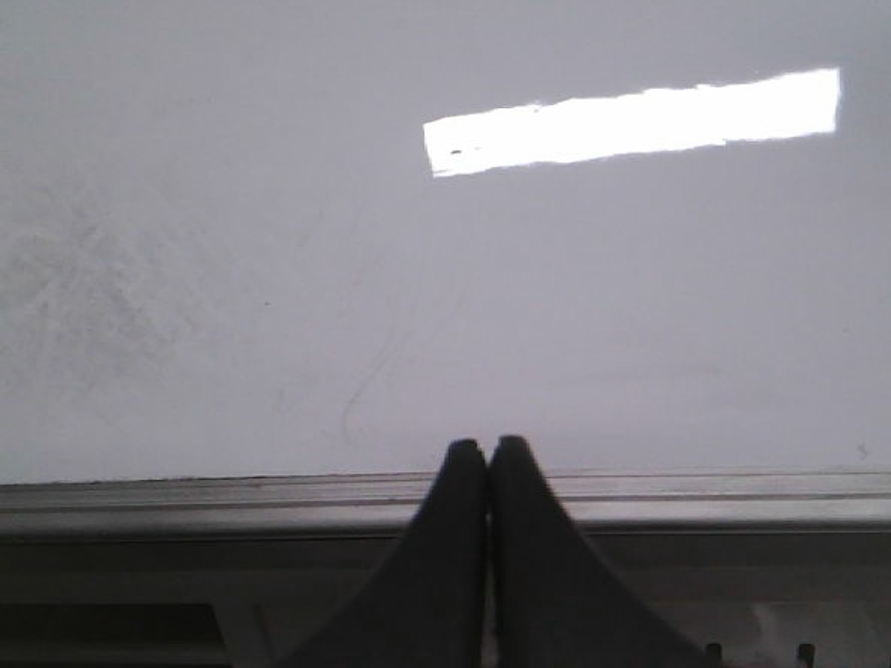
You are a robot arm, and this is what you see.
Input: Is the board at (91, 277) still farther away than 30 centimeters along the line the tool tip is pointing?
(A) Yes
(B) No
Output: B
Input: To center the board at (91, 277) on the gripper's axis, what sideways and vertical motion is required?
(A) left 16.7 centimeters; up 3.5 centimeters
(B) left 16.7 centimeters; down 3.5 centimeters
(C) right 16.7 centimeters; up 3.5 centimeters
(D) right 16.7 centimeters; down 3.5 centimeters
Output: B
